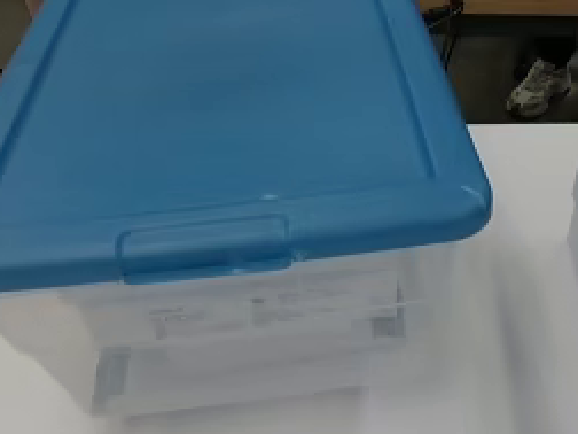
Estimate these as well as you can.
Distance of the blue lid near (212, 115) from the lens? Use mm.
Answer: ~457mm
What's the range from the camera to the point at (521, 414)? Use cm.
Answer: ~48.7cm
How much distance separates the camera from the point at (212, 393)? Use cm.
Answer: ~48.1cm
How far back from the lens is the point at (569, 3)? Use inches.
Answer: ~44.9in
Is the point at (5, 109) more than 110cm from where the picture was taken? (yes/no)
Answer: no
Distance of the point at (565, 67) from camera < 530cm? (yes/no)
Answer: yes
